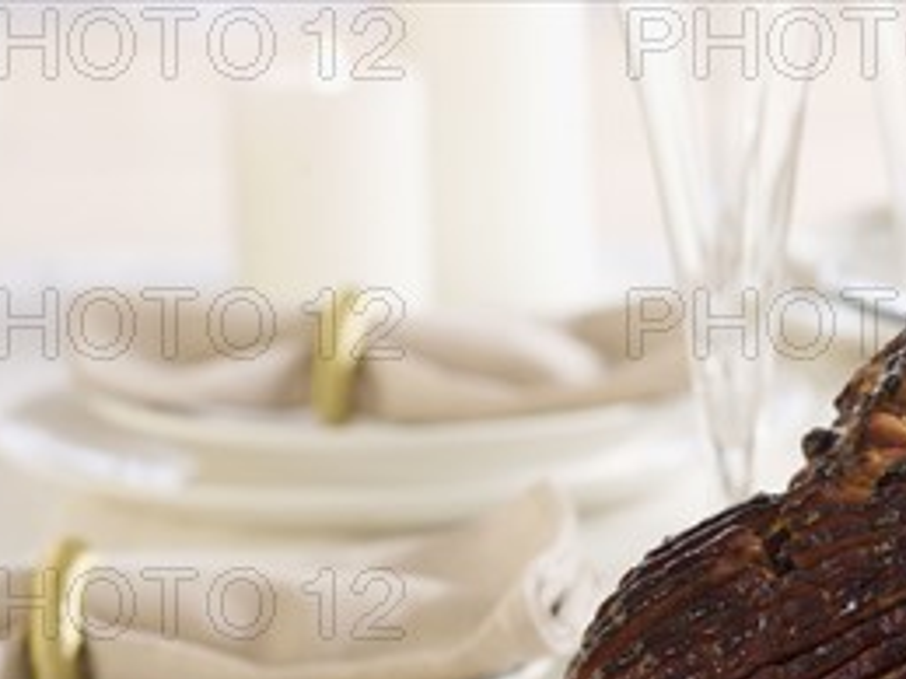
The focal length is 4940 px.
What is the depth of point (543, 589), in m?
1.516
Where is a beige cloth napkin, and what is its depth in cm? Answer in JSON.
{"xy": [390, 362], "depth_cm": 179.1}
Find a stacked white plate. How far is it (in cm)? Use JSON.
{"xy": [344, 463], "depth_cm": 177.7}
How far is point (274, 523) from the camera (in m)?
1.774
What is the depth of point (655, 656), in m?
1.297
